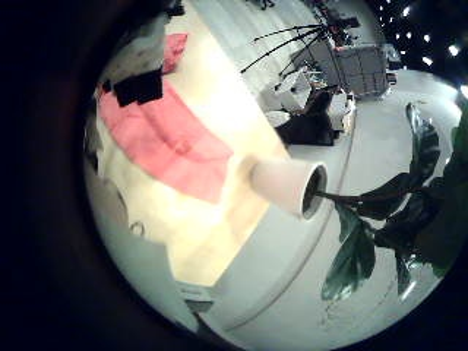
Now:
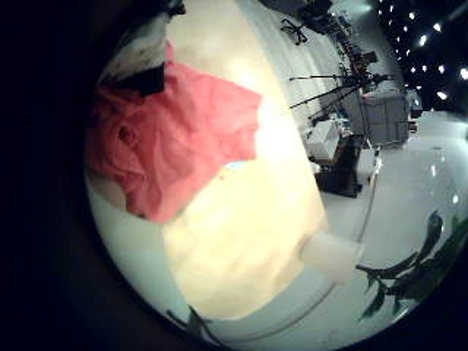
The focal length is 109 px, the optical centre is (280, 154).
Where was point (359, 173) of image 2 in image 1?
[331, 117]
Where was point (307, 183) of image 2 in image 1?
[239, 94]
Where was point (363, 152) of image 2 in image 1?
[335, 97]
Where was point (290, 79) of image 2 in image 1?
[255, 40]
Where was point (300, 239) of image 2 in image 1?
[243, 159]
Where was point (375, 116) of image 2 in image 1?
[349, 67]
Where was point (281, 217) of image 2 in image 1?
[207, 121]
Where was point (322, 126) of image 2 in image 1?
[290, 77]
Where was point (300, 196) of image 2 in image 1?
[230, 105]
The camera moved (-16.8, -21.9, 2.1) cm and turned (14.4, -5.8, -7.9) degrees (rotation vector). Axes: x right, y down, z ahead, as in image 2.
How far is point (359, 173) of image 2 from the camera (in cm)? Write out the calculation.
Match in image 1: (331, 117)
Lens distortion: too large to triangulate
Depth by eye ≈ 89.2 cm
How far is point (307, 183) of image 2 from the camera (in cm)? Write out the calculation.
Match in image 1: (239, 94)
Lens distortion: too large to triangulate
Depth by eye ≈ 35.1 cm
